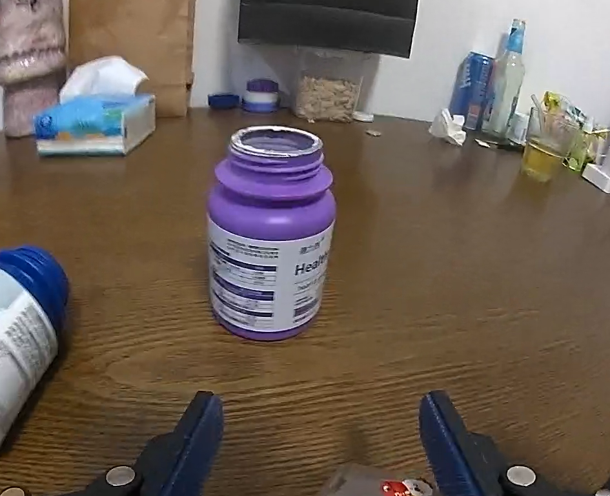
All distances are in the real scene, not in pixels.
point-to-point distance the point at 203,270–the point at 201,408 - 16 centimetres
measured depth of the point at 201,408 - 10 centimetres
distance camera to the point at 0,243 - 26 centimetres
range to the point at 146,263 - 25 centimetres
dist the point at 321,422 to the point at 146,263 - 16 centimetres
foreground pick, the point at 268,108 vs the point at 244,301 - the point at 244,301
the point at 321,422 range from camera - 17 centimetres
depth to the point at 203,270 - 25 centimetres
